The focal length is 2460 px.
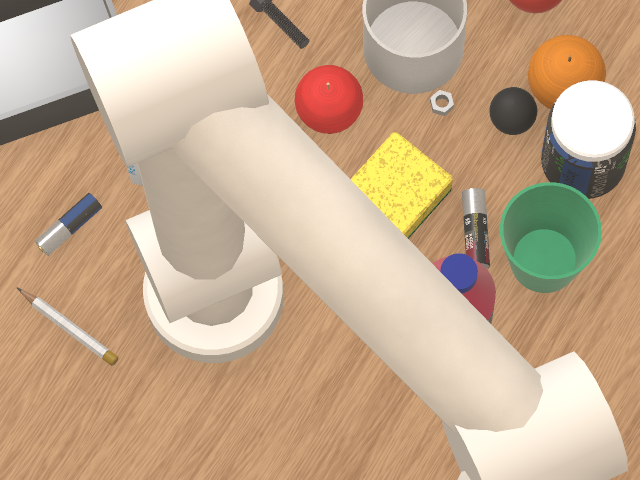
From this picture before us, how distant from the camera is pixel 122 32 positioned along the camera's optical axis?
5.149 feet

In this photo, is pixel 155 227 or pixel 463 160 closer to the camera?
pixel 155 227

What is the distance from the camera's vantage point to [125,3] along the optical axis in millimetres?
2262

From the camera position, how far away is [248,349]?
2.14m

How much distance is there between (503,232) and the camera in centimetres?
209.8

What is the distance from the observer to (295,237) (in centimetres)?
161.7

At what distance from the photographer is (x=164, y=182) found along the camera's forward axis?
173.5 cm

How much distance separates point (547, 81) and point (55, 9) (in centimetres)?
45.8

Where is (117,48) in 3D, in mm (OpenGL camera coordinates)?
(-128, 121, -1561)

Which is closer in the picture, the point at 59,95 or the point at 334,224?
the point at 334,224

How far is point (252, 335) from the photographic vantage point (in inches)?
83.76

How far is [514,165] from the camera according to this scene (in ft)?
7.24

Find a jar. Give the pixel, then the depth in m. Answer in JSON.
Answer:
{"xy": [589, 138], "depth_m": 2.095}

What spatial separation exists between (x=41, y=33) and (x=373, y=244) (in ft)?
2.34

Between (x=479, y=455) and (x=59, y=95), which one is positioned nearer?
(x=479, y=455)

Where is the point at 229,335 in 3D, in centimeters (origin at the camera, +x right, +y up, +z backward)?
(-7.8, -8.3, -212.8)

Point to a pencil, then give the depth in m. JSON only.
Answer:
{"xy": [70, 328], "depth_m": 2.160}

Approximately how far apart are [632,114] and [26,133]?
54.4 centimetres

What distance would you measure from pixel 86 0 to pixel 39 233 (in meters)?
0.23
